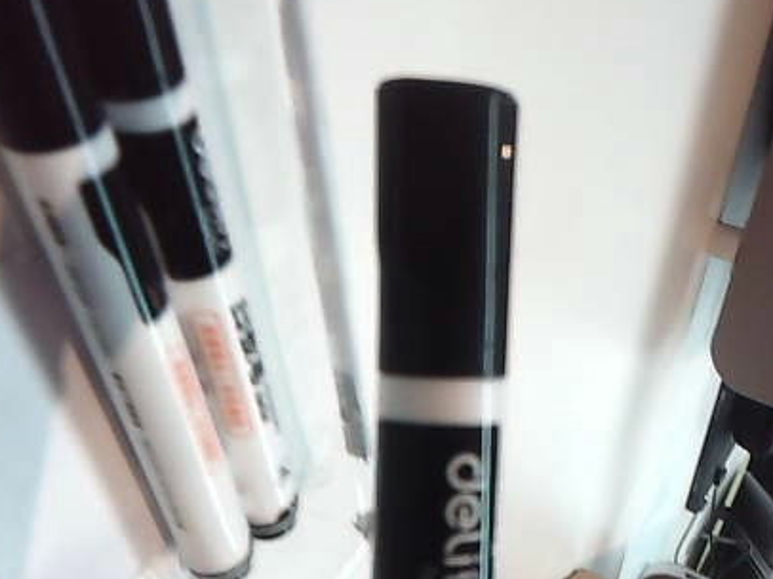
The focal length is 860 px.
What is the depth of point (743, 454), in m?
1.275
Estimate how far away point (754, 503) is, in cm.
125.4
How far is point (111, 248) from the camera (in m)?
0.131
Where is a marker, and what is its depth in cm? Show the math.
Position in the image: (61, 151)
Edge pixels: (58, 273), (149, 240)
Apparent span = sqrt((149 - 58)**2 + (273 - 240)**2) = 97 px
Physical span ~ 1.4 cm
Distance = focal length * physical span / apparent span = 860 * 1.4 / 97 = 12.4 cm
